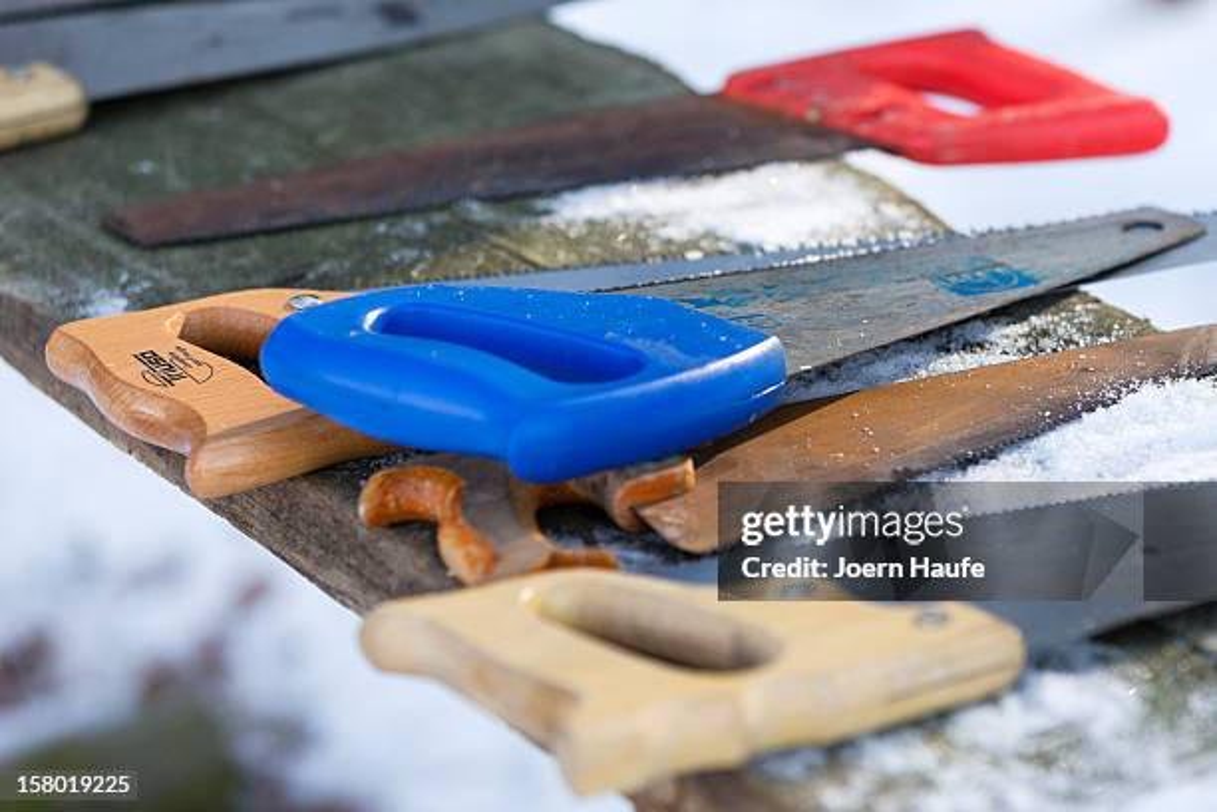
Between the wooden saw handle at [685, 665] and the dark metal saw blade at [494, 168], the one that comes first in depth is the wooden saw handle.
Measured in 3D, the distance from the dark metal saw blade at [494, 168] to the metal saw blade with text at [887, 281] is 26 centimeters.
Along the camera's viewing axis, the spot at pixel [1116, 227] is 110 centimeters out.
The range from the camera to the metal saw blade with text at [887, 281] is 103 centimeters.
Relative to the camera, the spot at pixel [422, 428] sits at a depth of 88 centimeters.
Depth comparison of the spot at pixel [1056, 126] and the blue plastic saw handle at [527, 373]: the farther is the spot at pixel [1056, 126].
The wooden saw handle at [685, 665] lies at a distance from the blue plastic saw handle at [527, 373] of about 11 centimeters.
